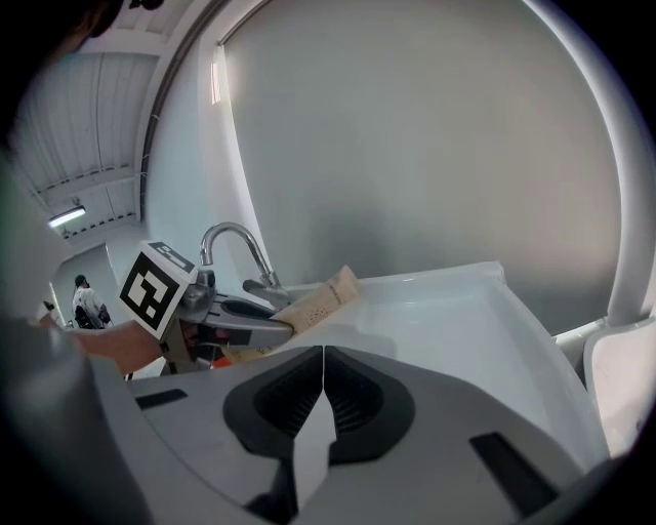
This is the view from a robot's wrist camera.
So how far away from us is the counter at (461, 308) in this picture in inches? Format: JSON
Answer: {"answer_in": 8.7}
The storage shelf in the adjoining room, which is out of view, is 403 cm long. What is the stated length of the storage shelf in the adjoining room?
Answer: 403 cm
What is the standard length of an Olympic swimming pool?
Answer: An Olympic swimming pool is 50 metres long.
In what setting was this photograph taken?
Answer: It was taken indoors at a white sink counter in front of a large grey panel.
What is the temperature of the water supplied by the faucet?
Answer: The temperature of the water cannot be determined from the photograph.
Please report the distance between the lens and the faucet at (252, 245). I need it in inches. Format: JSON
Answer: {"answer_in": 14.0}
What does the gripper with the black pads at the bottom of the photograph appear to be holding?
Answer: Nothing visible
